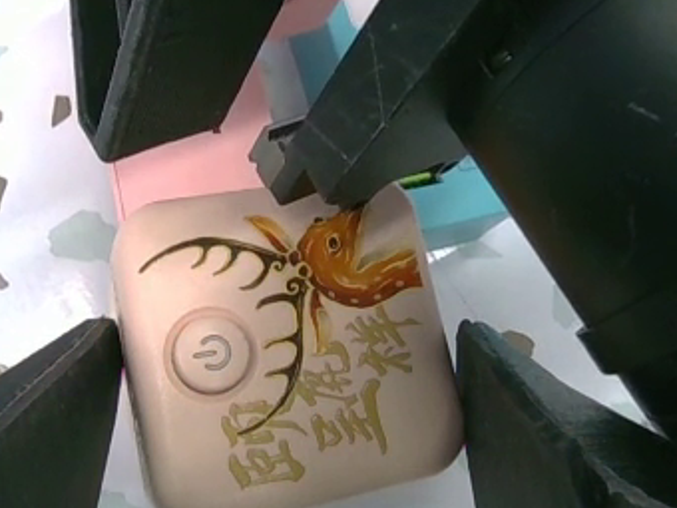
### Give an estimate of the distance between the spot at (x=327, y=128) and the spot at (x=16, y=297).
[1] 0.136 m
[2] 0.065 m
1

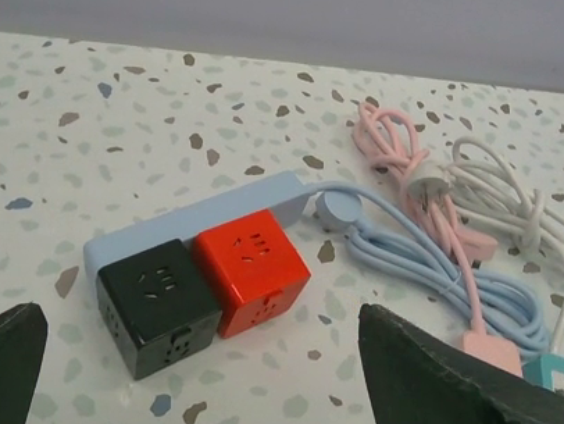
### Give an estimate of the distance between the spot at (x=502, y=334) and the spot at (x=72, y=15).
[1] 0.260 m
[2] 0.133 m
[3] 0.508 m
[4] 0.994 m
3

